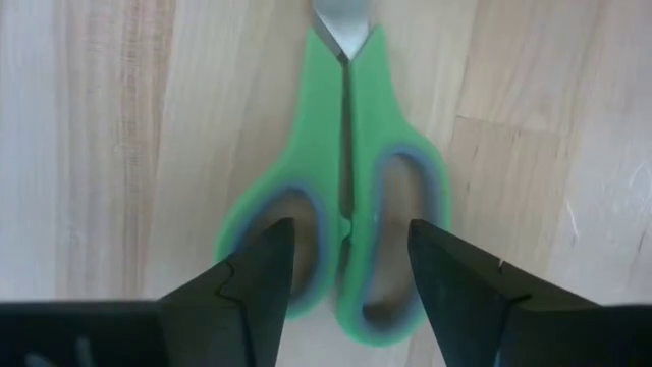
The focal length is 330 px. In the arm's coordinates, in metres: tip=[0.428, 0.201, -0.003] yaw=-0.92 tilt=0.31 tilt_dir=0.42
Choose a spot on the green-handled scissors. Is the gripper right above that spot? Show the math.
Green-handled scissors: pixel (304, 172)
Going straight down, the gripper lands at: (357, 240)
Error right in the picture: about -0.017 m
Error up in the picture: about 0.022 m
Picture right, in the arm's axes = (cos(yaw), sin(yaw)) = (cos(-0.92), sin(-0.92)) = (0.606, -0.796)
Picture up, in the arm's axes = (-sin(yaw), cos(yaw)) = (0.796, 0.606)
Move = error right * picture right + error up * picture up = -0.017 * (0.606, -0.796) + 0.022 * (0.796, 0.606) = (0.007, 0.027) m
Target = tip + move = (0.428, 0.201) + (0.007, 0.027) = (0.435, 0.228) m
Length of the move = sqrt(0.007^2 + 0.027^2) = 0.028 m
Lined up (within 0.02 m)? 0.028 >= 0.02, so no
